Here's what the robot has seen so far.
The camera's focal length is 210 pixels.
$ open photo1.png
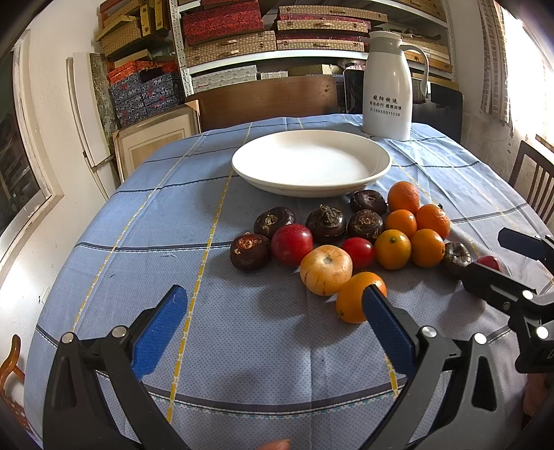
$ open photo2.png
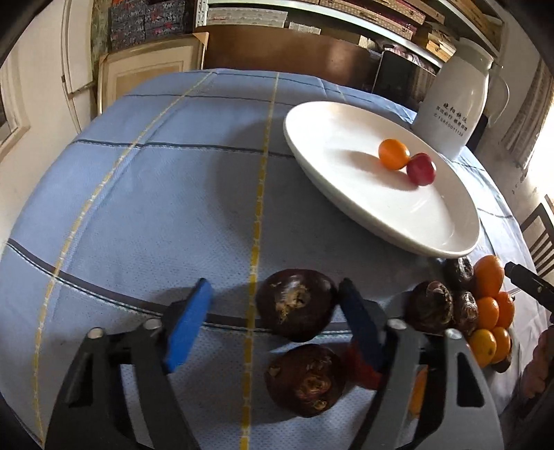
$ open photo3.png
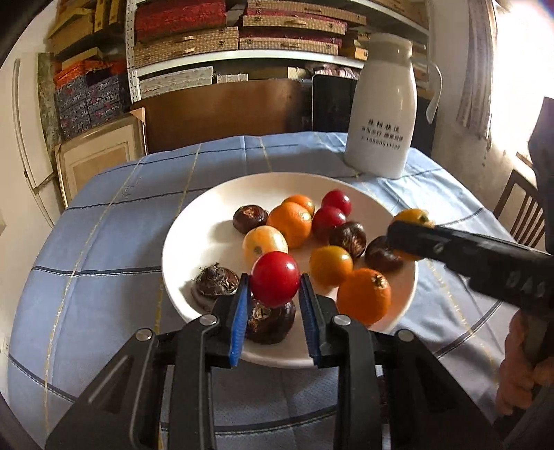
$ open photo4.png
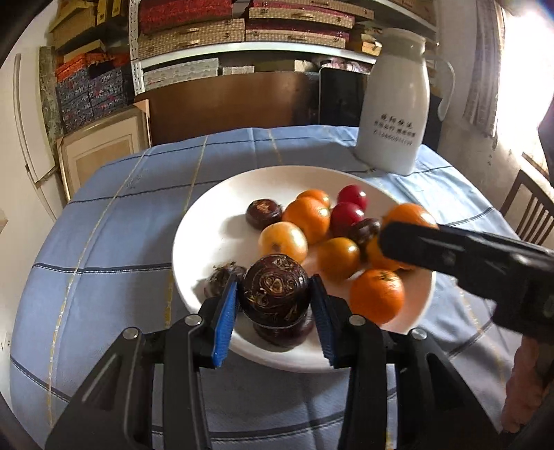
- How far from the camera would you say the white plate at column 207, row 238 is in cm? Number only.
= 21.3
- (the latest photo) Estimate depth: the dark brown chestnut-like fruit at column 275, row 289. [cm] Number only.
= 10.4
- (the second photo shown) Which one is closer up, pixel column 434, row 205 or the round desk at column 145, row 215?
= round desk at column 145, row 215
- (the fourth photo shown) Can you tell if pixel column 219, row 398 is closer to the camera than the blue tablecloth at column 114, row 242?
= Yes
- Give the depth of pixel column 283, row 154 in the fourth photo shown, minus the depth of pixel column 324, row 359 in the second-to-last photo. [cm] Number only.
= 34.2
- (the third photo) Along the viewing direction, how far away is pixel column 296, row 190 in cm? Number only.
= 30.0
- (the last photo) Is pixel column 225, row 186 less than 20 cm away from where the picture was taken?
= No
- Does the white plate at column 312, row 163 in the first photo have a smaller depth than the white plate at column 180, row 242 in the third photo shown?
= No
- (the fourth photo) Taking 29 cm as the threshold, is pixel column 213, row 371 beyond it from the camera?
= No
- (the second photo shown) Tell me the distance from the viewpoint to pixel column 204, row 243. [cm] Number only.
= 14.0
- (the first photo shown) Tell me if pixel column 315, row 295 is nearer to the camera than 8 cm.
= No
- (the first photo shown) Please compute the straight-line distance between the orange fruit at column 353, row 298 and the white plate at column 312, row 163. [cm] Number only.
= 27.0
